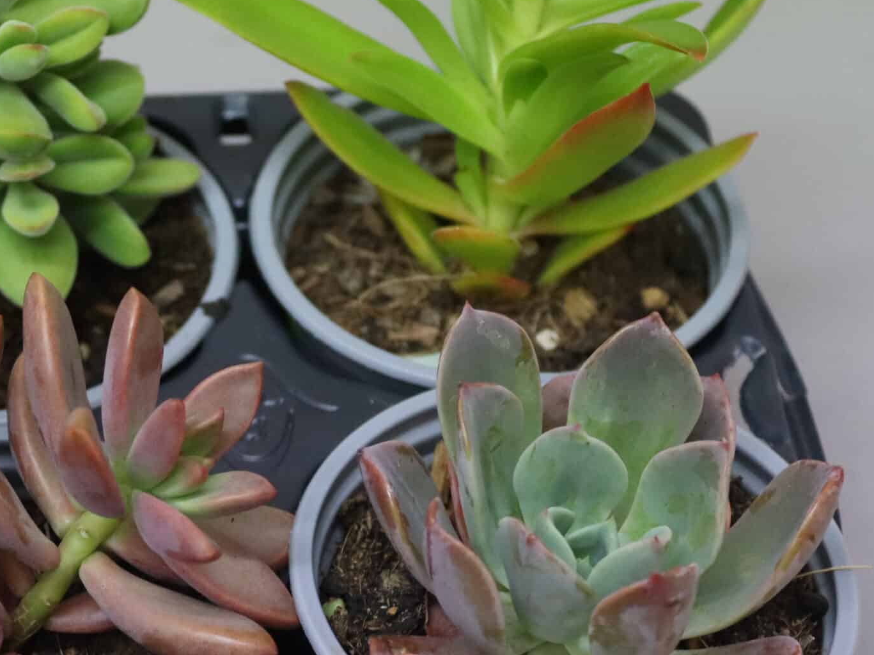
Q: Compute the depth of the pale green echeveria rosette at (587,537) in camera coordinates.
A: About 386 mm.
